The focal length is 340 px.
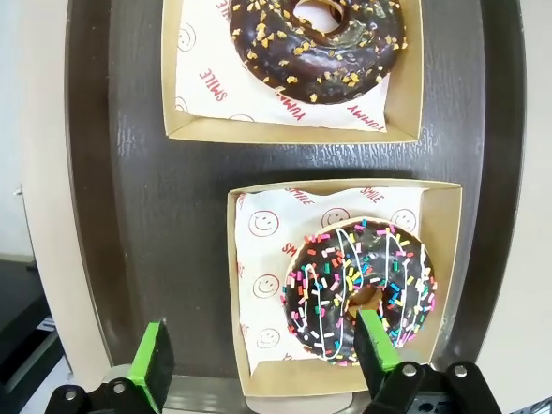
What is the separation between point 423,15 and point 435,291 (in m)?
0.178

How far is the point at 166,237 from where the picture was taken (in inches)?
8.55

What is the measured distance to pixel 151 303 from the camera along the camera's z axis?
0.231m

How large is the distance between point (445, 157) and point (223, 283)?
0.564 feet

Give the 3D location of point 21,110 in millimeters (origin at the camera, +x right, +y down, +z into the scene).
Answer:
(-188, -74, 194)

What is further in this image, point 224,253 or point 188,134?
point 224,253

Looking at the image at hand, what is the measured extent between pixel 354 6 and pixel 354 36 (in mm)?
17

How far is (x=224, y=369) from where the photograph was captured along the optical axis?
0.246 meters

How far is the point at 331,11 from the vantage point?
0.542 feet

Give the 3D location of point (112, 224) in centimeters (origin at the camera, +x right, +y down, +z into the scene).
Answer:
(-11.0, 1.1, 21.2)

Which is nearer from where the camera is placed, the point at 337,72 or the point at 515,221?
the point at 337,72

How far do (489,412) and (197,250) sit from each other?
19.0 cm

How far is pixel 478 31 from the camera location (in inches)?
7.14

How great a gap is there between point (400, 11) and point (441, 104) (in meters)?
0.071

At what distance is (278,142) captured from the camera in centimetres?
16.8

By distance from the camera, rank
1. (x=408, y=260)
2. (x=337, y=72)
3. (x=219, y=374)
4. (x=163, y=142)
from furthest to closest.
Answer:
(x=219, y=374), (x=163, y=142), (x=408, y=260), (x=337, y=72)

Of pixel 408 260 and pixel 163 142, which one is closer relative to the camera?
pixel 408 260

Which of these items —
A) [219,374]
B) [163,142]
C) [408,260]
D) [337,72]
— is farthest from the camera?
[219,374]

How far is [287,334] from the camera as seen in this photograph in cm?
22.4

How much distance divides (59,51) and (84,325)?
0.711 feet

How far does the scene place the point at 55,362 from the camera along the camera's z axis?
0.878m

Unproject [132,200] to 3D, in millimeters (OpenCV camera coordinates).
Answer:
(-95, -4, 211)

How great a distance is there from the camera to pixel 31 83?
18.9 centimetres
